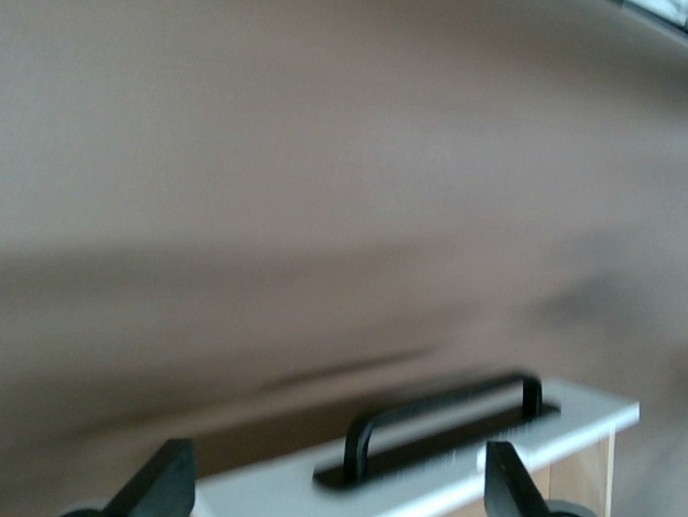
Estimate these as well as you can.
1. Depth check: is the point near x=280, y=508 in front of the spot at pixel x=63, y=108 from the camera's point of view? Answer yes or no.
yes
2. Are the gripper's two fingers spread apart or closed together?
Spread apart
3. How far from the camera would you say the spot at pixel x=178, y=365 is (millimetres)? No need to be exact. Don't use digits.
three hundred sixty millimetres
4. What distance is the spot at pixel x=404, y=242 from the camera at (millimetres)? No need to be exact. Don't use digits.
four hundred sixty-nine millimetres
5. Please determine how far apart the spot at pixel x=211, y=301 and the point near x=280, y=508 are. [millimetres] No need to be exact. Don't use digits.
one hundred sixty-two millimetres
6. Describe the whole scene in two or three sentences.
A black bar handle on a dark base plate is attached to a white-topped piece with pale wood on its side, in the lower part of the view. Behind it is a plain, brownish-grey surface with blurry shadows and soft reflections. Two dark gripper fingers poke in from the bottom edge.
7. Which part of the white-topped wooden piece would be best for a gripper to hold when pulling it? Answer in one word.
Handle
